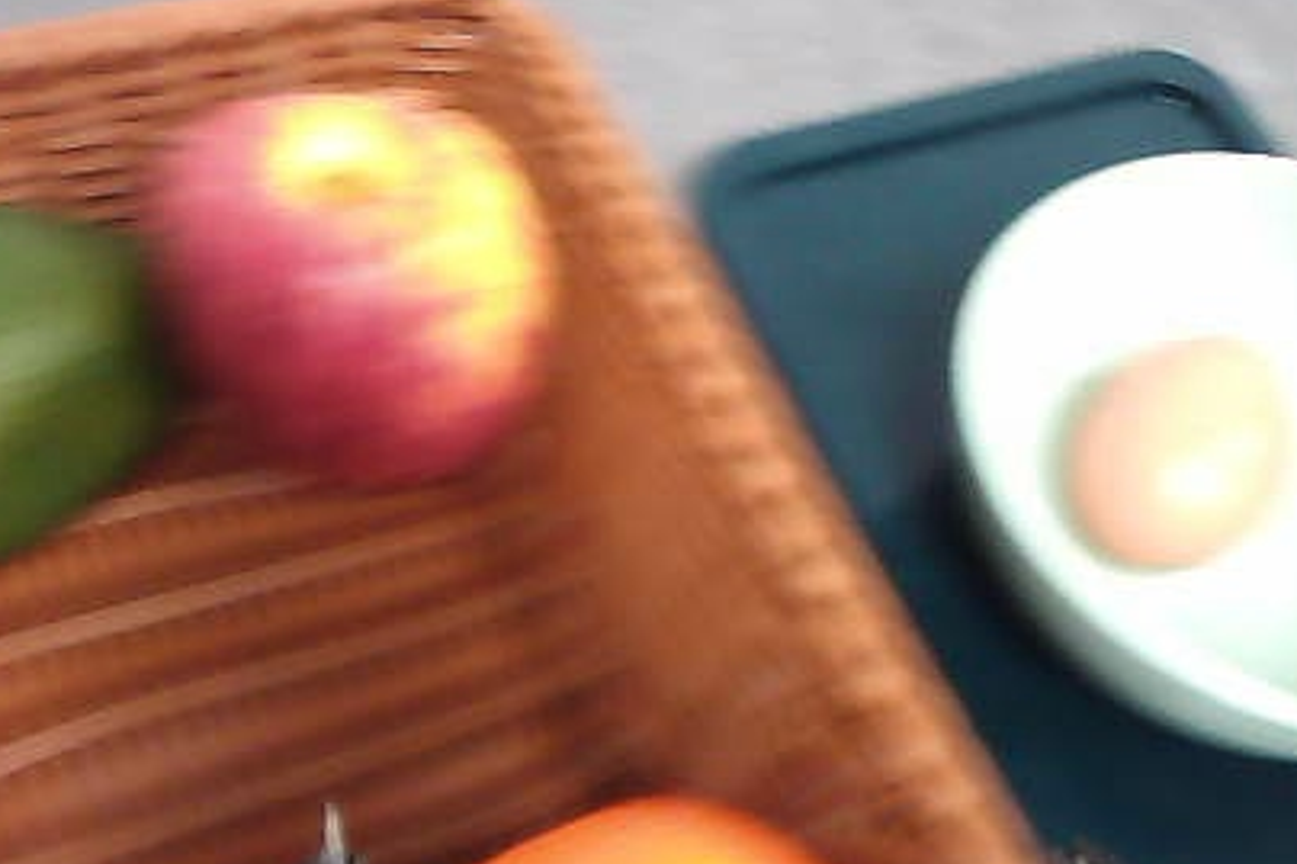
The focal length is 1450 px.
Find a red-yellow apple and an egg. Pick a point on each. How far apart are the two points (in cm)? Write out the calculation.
Red-yellow apple: at (351, 242), depth: about 25.9 cm
Egg: at (1179, 448), depth: about 33.7 cm
Offset in the image plane: about 17.4 cm
Depth offset = 33.7 - 25.9 = 7.8 cm
Total distance = sqrt(offset in the image plane^2 + depth offset^2) = sqrt(17.4^2 + 7.8^2) = 19.1 cm
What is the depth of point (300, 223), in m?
0.259
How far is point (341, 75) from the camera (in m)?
0.318
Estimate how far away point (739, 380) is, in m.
0.276
